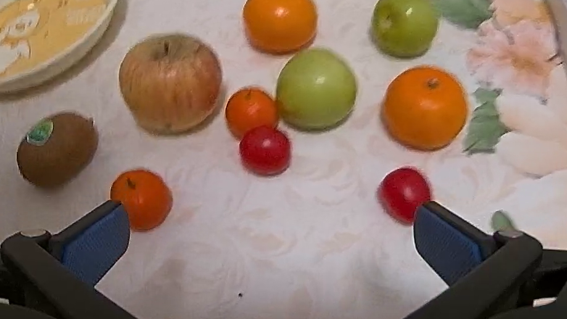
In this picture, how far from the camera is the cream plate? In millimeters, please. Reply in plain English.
In camera coordinates, the cream plate has a depth of 423 millimetres.
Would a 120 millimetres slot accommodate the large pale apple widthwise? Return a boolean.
true
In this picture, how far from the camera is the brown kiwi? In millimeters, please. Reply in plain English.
Measured from the camera, the brown kiwi is 286 millimetres away.
